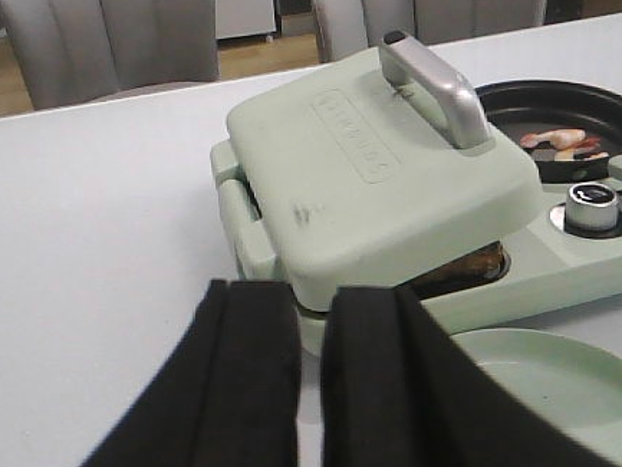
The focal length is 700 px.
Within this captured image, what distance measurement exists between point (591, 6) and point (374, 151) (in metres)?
1.656

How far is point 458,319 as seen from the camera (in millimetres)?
448

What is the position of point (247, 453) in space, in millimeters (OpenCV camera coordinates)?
(-7, 23, 79)

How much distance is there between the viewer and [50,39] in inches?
61.79

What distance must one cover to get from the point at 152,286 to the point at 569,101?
0.406m

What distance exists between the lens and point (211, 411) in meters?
0.084

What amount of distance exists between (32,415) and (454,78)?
34.1 centimetres

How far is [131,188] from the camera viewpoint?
2.293 feet

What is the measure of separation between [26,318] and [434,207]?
0.322 m

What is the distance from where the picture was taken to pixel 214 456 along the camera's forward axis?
0.256 feet

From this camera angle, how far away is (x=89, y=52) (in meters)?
1.663

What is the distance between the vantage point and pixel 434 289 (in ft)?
1.438

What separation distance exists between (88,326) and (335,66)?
11.29 inches

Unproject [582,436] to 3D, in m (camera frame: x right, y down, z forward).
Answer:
(0.152, 0.113, 0.410)

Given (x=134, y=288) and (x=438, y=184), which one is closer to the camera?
(x=438, y=184)

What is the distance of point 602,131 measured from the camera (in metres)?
0.605

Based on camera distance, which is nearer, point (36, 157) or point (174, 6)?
point (36, 157)

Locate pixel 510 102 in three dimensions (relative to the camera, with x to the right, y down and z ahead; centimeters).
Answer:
(18.7, -12.2, 65.3)

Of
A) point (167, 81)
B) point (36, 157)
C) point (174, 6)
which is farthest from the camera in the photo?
point (167, 81)

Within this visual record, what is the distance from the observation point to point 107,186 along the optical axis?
0.705 m

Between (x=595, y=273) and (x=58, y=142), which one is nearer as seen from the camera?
(x=595, y=273)

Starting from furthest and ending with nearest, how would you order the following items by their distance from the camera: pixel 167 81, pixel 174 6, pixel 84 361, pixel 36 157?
pixel 167 81
pixel 174 6
pixel 36 157
pixel 84 361
